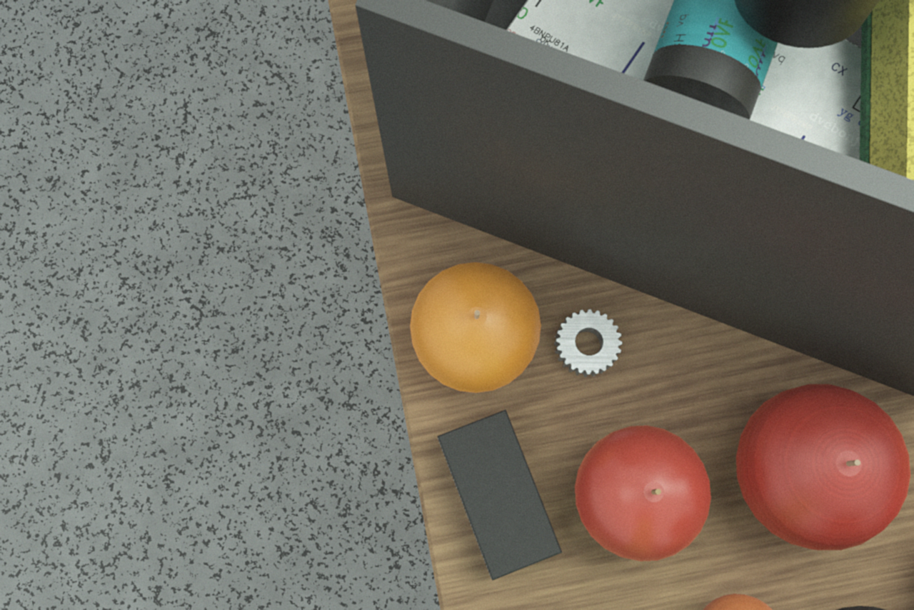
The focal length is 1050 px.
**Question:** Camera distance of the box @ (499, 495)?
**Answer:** about 51.1 cm

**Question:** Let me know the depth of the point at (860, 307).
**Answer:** about 44.2 cm

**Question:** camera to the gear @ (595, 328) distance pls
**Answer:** about 53.6 cm

